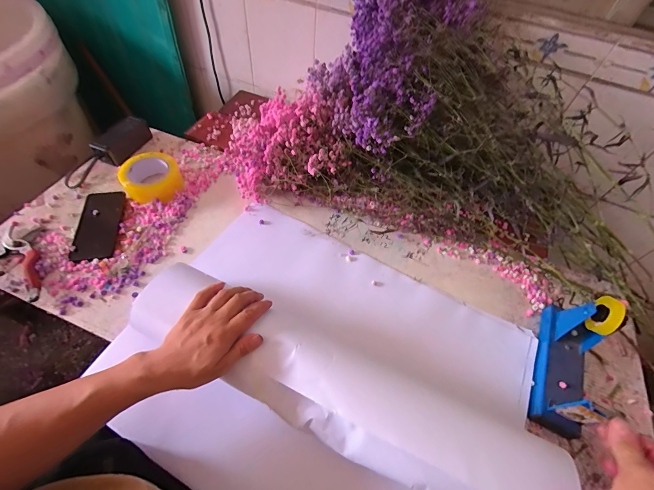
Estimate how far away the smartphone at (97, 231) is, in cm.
60.8
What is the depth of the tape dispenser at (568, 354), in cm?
46.9
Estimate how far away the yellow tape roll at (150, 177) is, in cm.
65.7
